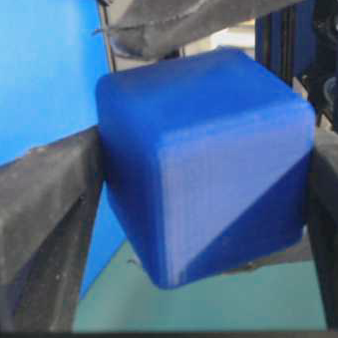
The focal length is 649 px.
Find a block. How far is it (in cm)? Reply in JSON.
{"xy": [195, 159], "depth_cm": 12.6}
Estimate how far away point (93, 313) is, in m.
0.61
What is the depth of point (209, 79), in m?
0.15
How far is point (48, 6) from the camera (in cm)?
52.4
